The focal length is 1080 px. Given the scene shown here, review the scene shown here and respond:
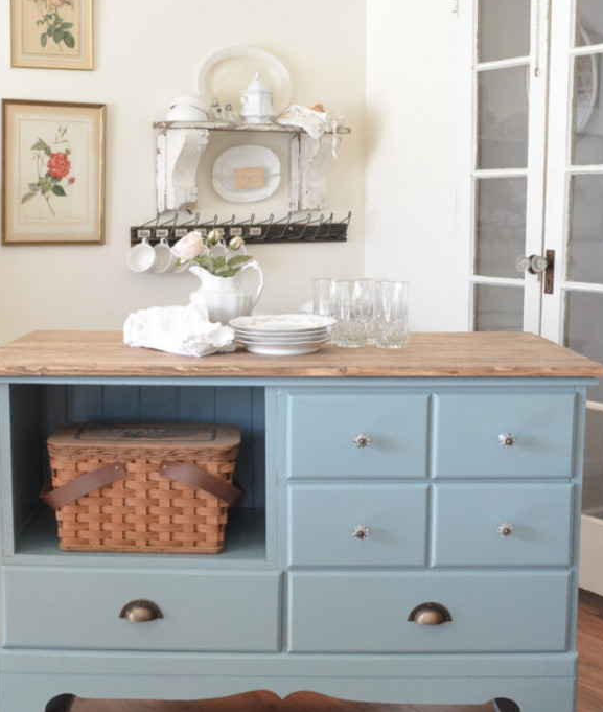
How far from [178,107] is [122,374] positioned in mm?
1813

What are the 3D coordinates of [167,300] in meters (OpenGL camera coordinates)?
(-0.50, 0.21, -4.06)

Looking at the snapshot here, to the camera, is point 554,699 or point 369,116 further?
point 369,116

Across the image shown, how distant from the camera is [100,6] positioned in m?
3.81

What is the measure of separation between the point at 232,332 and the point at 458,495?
2.03 feet

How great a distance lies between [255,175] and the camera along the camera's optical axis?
4.14m

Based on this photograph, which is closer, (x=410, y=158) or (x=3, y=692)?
(x=3, y=692)

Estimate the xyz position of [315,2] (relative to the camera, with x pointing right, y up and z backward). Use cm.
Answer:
(5, 139, -420)

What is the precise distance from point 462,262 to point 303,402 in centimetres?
166

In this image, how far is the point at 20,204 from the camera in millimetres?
3735

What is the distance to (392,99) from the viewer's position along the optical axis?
420 centimetres

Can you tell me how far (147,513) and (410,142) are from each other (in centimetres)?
220

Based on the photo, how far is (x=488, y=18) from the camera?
368cm

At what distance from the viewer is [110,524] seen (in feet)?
7.93

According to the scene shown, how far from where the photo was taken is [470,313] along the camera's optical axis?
3838mm

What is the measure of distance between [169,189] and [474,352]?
1.78m

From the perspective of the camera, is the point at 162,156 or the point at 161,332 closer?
the point at 161,332

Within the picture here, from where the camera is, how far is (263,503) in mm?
2781

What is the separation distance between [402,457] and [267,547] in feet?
1.18

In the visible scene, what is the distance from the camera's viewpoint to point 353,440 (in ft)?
7.71

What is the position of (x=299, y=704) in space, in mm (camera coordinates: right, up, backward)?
(-5, -891, -2773)
